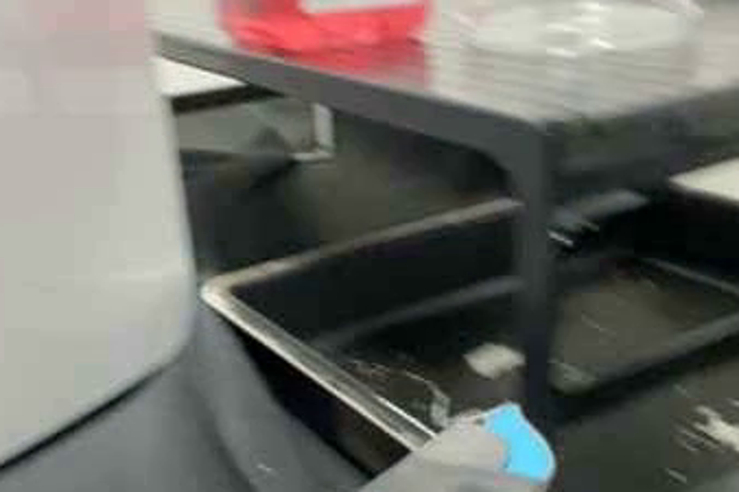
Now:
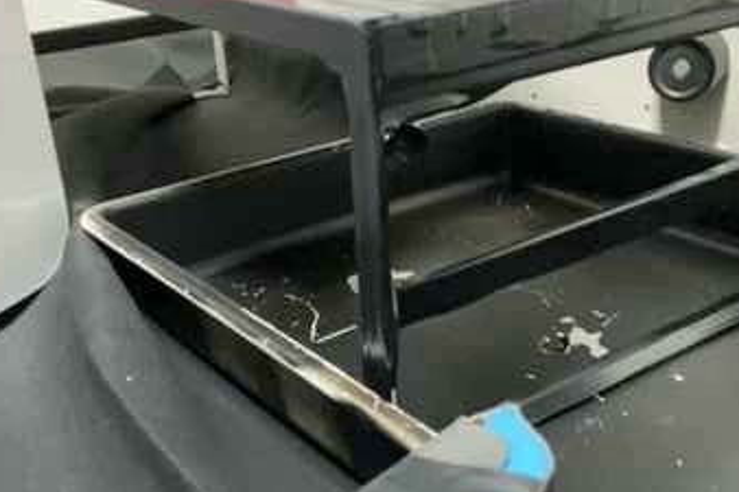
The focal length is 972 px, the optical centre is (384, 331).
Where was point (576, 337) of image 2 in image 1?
[717, 431]
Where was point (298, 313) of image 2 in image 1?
[422, 394]
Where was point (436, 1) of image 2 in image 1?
[605, 94]
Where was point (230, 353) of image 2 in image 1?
[361, 439]
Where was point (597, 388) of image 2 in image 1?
out of view
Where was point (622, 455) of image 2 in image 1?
out of view
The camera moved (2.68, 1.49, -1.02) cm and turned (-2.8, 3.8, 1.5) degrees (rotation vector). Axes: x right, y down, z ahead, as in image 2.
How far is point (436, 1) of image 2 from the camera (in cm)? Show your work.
Match in image 1: (605, 94)
Lens distortion: small
Without the rotation = (605, 94) rotated by (2.8, -3.8, -1.5) degrees = (534, 41)
Disparity in x = 534 - 436 = 98 px
Pixels from centre = 534 - 384 = 150 px
Depth = (focal length · move right - pixels from centre · move ahead) / disparity = (972 · 2.68 - 150 · (-1.02)) / 98 = (2604.96 - (-153)) / 98 = 2757.96 / 98 = 28.1 cm
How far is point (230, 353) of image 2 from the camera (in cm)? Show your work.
Match in image 1: (361, 439)
Lens distortion: small
Without the rotation = (361, 439) rotated by (2.8, -3.8, -1.5) degrees = (299, 393)
Disparity in x = 299 - 230 = 69 px
Pixels from centre = 299 - 384 = -85 px
Depth = (focal length · move right - pixels from centre · move ahead) / disparity = (972 · 2.68 - (-85) · (-1.02)) / 69 = (2604.96 - 86.7) / 69 = 2518.26 / 69 = 36.5 cm
